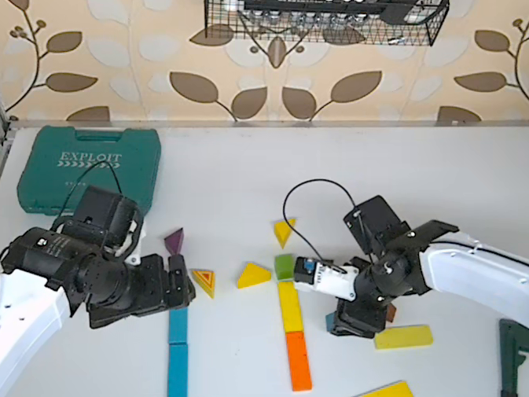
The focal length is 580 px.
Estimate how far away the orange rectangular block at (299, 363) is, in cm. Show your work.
True size ≈ 9.4 cm
Edges: (294, 332), (304, 394)
Size in the image = √((304 - 294)² + (394 - 332)²) = 63 px
Depth = focal length · true size / size in the image = 580 · 9.4 / 63 = 86.5 cm
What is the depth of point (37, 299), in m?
0.506
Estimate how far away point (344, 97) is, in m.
1.209
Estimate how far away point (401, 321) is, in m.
0.952
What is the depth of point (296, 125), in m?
1.257
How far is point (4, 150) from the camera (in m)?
1.206
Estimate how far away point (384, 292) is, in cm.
78.4
